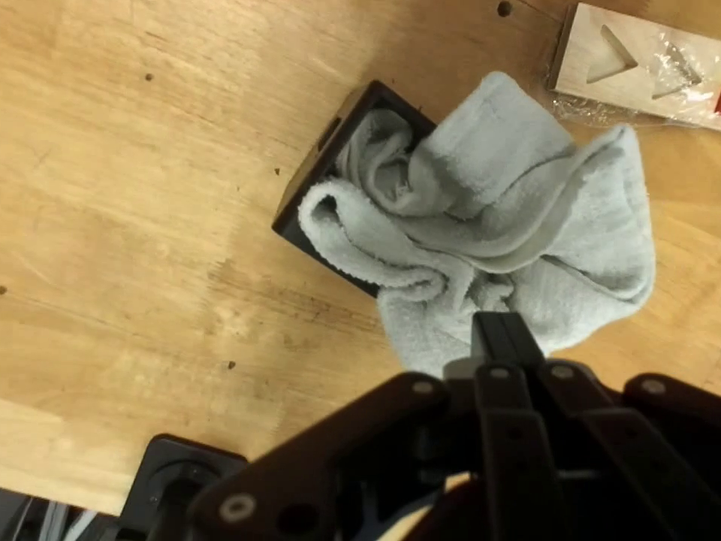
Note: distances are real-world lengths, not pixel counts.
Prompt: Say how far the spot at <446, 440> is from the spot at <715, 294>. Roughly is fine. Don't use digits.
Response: Forty centimetres

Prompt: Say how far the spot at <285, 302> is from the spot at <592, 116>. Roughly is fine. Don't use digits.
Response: Twenty-five centimetres

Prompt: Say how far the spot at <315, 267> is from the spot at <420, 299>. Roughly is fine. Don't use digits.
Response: Sixteen centimetres

